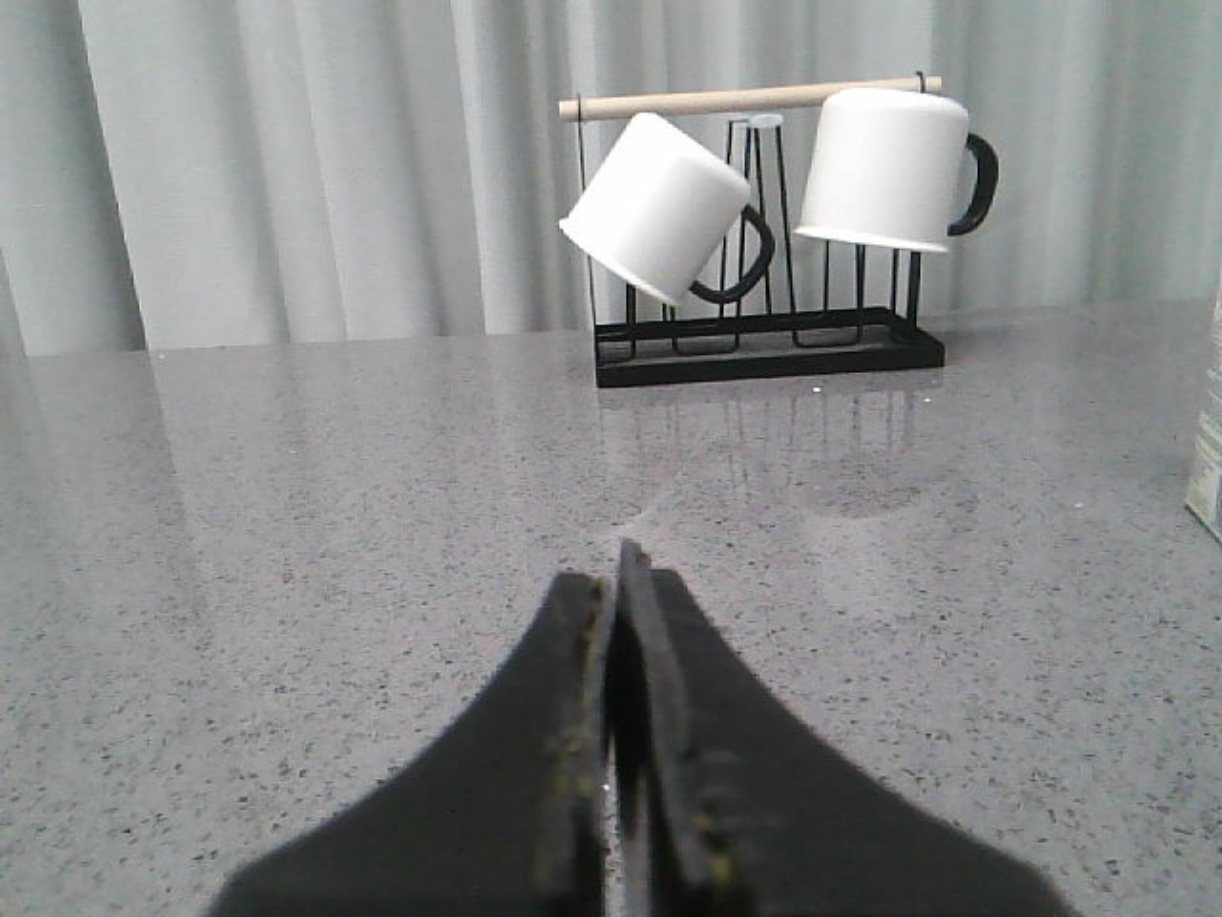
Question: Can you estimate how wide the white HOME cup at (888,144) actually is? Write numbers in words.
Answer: eight centimetres

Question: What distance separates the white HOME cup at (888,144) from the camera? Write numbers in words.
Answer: fifty-three centimetres

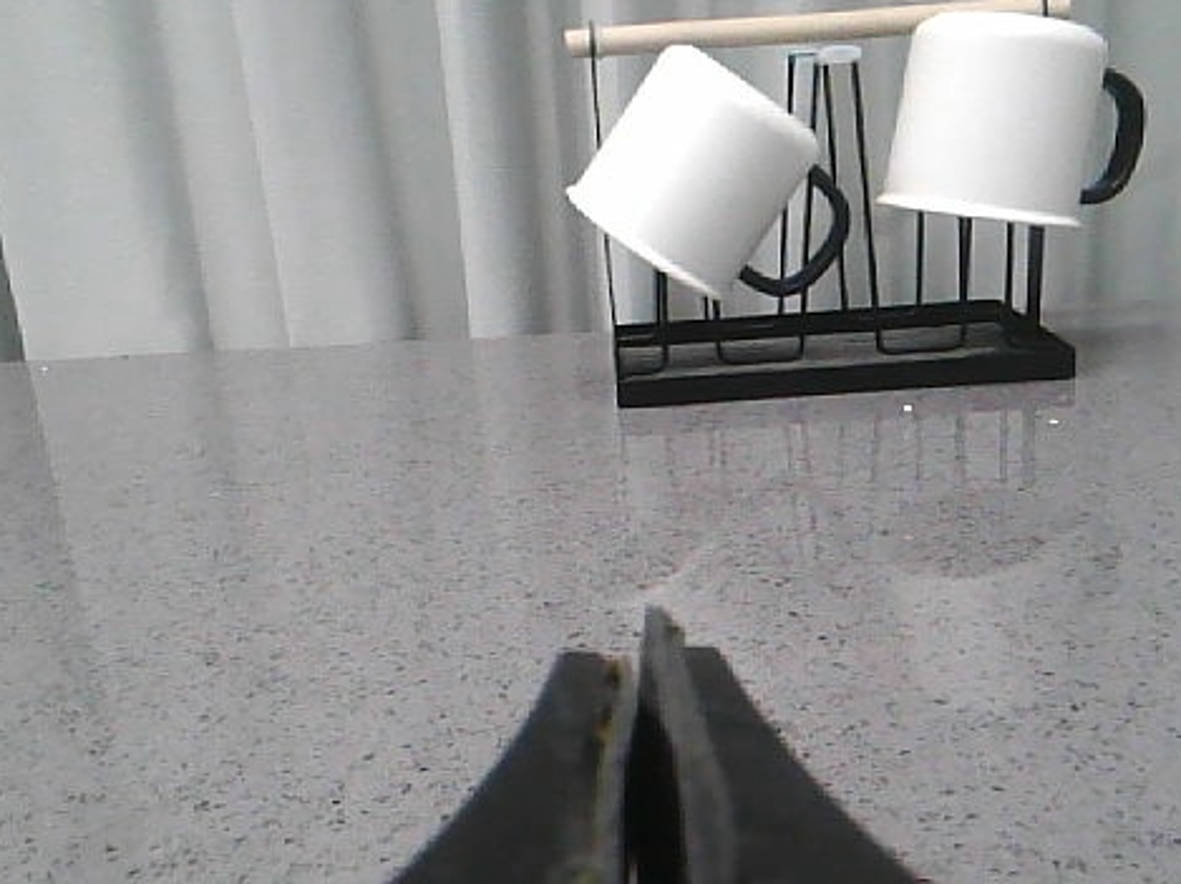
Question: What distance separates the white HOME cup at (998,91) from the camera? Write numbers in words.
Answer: fifty-three centimetres

